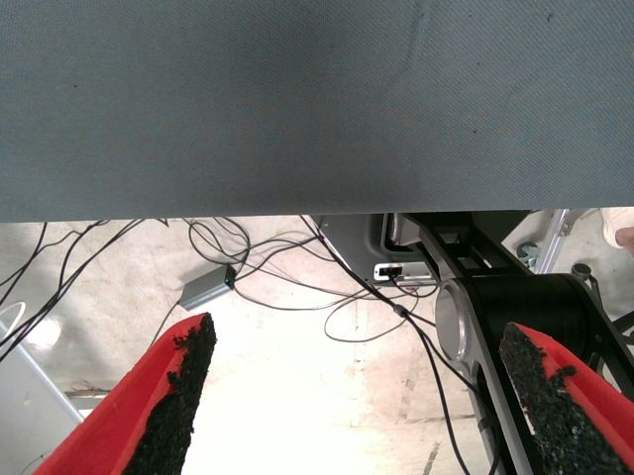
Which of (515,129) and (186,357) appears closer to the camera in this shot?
(186,357)

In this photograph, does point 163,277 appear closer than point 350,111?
No

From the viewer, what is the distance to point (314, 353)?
176.3cm

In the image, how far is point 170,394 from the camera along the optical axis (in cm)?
7.0

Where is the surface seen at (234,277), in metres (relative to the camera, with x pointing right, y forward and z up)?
(-0.321, 1.382, -0.130)

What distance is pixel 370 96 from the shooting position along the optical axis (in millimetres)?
152

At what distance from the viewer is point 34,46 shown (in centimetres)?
13.4

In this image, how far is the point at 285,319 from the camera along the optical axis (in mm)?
1595

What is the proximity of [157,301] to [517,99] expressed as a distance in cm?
154.5

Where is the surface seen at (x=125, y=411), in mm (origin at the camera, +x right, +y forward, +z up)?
(-33, 63, -28)

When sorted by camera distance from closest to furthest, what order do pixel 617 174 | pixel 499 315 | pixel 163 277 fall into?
pixel 617 174 < pixel 499 315 < pixel 163 277

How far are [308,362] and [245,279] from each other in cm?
60.8

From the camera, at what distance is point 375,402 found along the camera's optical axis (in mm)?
2078

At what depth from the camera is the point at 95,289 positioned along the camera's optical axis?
1438 millimetres

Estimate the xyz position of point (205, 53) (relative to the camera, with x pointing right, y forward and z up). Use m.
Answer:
(-0.043, 0.139, 0.068)

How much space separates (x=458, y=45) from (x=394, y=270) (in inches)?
33.75

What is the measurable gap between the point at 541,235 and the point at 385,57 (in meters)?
1.443

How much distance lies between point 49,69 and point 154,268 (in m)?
1.353

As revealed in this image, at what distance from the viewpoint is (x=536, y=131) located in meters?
0.166

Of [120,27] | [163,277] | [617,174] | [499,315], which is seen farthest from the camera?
[163,277]

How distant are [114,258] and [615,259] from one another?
1.846 metres

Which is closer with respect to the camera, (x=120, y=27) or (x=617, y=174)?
(x=120, y=27)

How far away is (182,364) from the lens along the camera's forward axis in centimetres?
7.6
